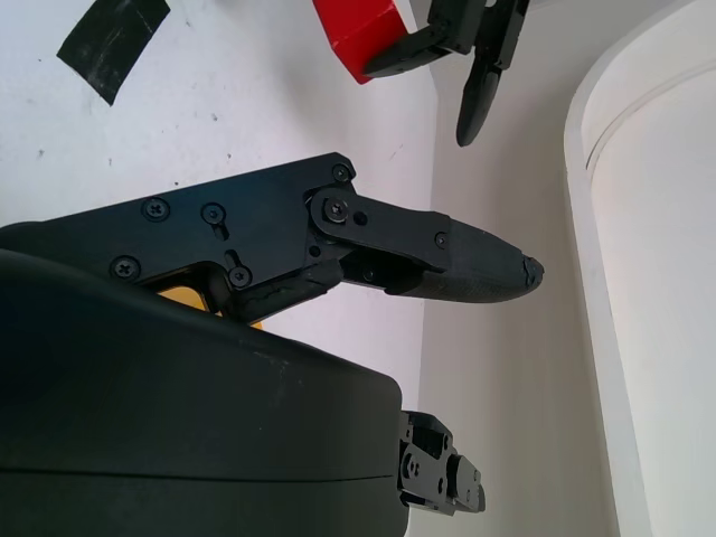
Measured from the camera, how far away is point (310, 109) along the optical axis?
39.8cm

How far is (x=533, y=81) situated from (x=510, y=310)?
43.3 cm

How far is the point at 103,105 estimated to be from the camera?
21.0 centimetres

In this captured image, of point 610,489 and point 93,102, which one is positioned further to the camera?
point 610,489

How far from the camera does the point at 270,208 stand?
83 millimetres

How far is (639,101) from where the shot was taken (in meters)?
0.676

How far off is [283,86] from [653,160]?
1.834ft

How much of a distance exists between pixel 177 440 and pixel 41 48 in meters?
0.208

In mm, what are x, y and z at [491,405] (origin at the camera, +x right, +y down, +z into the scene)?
(163, 177, 573)

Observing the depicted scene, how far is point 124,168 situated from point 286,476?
206 millimetres

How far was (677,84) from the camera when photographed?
0.669m

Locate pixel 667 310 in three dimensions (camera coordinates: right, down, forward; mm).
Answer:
(375, 51, 545)

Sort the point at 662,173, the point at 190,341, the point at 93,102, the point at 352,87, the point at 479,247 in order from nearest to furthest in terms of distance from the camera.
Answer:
1. the point at 190,341
2. the point at 479,247
3. the point at 93,102
4. the point at 352,87
5. the point at 662,173

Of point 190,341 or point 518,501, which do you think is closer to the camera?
point 190,341

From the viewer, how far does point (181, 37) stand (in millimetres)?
259

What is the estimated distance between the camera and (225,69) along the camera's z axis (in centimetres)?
29.5

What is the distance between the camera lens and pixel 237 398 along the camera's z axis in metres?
0.063

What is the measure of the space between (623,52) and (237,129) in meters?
0.591

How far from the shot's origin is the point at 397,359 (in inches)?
22.19

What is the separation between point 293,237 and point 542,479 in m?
0.542

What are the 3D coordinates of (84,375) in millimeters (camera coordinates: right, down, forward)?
(-34, 13, 52)

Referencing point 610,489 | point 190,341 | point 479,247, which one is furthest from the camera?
point 610,489

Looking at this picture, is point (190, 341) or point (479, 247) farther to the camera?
point (479, 247)
